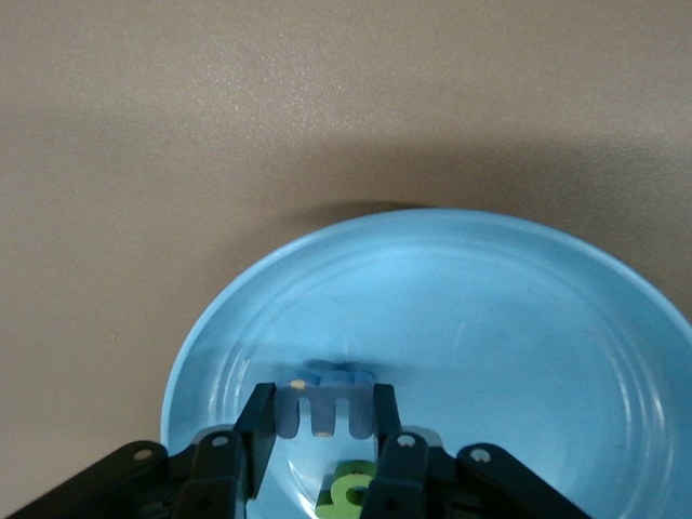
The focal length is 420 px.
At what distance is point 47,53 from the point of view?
15.1cm

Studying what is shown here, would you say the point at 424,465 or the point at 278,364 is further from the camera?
the point at 278,364

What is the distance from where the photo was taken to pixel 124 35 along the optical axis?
14.6 cm

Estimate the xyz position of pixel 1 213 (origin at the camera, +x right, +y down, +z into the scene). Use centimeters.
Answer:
(-14.2, -2.1, 17.0)

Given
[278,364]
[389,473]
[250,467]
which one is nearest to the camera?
[389,473]

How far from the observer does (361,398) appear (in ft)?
0.491

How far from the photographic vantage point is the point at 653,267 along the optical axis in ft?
0.485

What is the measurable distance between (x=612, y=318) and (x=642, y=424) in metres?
0.046

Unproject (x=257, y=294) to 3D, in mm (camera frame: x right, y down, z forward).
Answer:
(-33, 11, 150)

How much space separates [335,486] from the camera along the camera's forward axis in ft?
0.568

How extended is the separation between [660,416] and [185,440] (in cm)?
17.6

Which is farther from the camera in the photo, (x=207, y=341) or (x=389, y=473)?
(x=207, y=341)

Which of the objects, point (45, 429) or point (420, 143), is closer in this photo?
point (420, 143)

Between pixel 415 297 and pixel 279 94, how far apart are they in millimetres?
87

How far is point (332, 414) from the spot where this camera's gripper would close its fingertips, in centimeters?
1.8

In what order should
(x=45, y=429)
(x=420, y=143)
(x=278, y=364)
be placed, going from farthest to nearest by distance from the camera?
(x=45, y=429)
(x=278, y=364)
(x=420, y=143)

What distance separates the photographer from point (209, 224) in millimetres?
162

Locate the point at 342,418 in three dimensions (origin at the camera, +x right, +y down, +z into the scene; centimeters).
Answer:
(-0.3, 6.1, 16.4)

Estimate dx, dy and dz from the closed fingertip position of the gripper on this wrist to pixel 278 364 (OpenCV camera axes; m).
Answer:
(-0.018, -0.022, 0.002)

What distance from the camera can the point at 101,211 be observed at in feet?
0.541

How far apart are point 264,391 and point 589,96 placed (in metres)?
0.150

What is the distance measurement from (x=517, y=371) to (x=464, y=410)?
2.6cm

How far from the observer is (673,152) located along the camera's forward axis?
138 mm

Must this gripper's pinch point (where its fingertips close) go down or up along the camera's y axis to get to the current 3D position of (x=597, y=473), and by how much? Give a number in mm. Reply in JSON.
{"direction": "down", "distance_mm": 20}

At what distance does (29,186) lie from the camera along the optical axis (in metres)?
0.165

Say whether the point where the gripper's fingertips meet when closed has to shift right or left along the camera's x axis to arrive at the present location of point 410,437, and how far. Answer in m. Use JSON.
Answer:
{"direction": "right", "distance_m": 0.027}

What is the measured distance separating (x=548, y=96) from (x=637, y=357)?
3.70 inches
